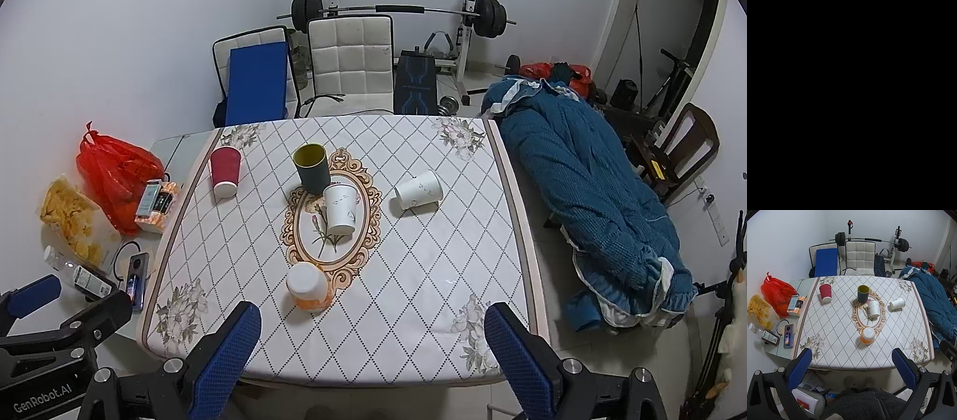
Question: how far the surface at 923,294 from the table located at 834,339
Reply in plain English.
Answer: About 1.466m apart.

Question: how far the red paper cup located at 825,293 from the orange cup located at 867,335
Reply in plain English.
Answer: About 0.388m apart.

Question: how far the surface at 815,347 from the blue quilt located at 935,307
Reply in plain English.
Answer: About 1.518m apart.

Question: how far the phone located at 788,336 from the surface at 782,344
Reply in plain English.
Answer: About 0.083m apart.

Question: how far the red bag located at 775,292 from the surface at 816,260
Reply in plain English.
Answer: About 0.847m apart.

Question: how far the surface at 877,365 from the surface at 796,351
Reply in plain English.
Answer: About 0.476m apart.

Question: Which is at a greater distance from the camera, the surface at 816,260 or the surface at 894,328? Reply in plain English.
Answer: the surface at 816,260

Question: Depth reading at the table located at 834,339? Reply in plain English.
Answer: Looks like 0.542m.

